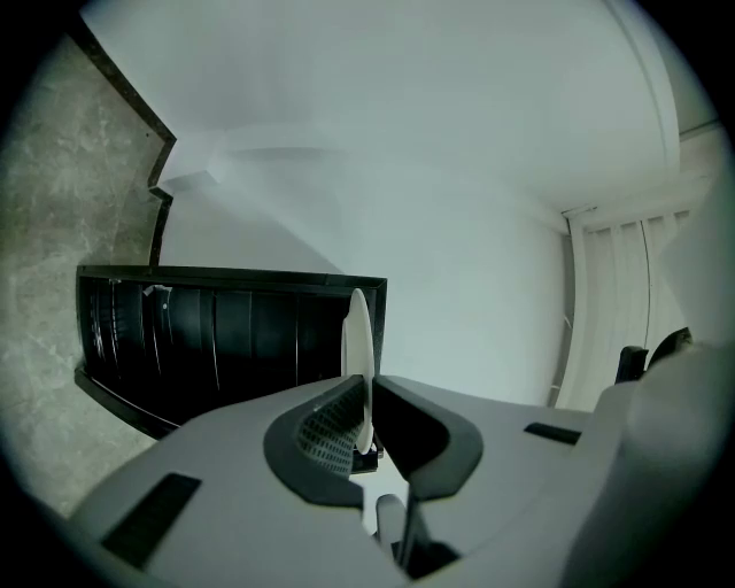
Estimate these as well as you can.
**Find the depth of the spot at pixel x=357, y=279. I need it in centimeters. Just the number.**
32.9

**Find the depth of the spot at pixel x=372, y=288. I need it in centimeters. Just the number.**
33.8

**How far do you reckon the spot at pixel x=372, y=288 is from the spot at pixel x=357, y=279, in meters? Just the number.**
0.035

